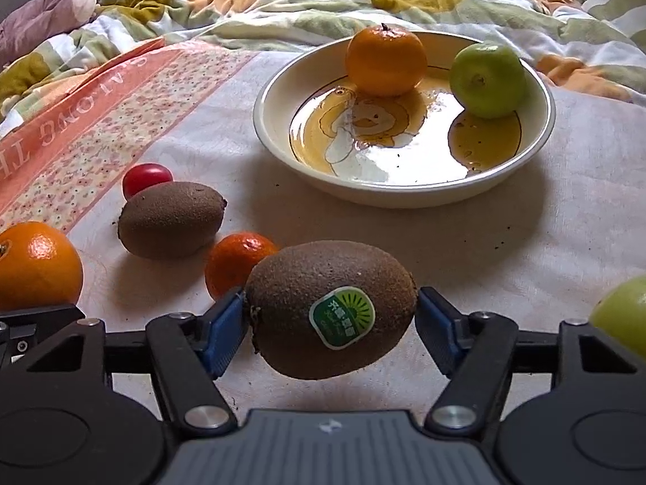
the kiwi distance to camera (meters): 0.12
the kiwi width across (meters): 0.05
